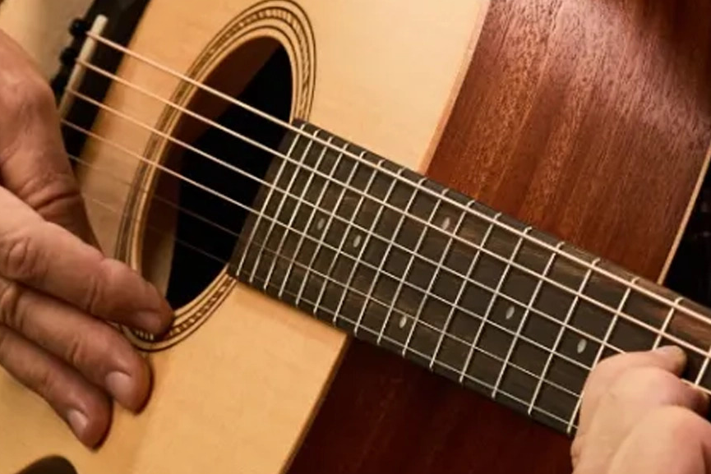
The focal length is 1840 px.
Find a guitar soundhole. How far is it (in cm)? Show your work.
Location: (215, 167)
Edges: (168, 300), (267, 38)
Size in pixels = √((267 - 168)² + (300 - 38)²) = 280 px
Actual size ≈ 9.9 cm
Depth = focal length · actual size / size in pixels = 1840 · 9.9 / 280 = 65.1 cm
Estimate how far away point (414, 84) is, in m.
0.553
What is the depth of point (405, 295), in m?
0.535
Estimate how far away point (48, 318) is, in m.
0.609
